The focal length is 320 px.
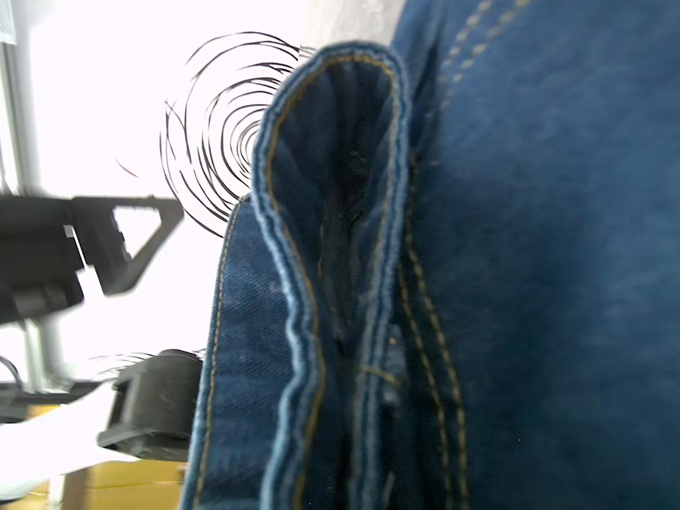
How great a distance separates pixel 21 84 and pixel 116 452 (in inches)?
20.07

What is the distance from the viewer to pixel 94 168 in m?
0.52

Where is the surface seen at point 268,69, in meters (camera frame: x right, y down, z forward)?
(-0.118, -0.282, 0.535)

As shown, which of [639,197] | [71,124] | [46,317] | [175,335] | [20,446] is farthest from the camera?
[175,335]

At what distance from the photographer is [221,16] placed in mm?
499

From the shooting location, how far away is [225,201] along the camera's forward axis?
583 millimetres

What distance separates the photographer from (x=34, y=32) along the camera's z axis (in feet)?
1.47

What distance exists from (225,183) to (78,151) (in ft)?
0.74

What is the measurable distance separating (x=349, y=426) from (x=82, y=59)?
25.02 inches

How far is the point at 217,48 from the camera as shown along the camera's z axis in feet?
1.68

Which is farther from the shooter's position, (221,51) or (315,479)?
(221,51)

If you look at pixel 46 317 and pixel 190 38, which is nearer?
pixel 46 317

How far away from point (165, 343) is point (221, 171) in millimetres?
342

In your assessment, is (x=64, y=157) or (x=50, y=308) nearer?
(x=50, y=308)

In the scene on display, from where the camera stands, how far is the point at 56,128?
489mm

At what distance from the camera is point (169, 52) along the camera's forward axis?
0.50 m

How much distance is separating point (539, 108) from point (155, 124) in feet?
1.97

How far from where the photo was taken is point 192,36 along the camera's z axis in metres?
0.50

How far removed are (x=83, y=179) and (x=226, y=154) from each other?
0.23 m

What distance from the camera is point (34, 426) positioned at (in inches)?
11.43

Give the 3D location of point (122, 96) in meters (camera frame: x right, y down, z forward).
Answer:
(-0.340, -0.229, 0.499)

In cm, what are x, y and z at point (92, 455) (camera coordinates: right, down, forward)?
(-22.6, 17.1, 28.2)

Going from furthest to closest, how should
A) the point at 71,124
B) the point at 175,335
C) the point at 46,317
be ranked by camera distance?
the point at 175,335
the point at 71,124
the point at 46,317
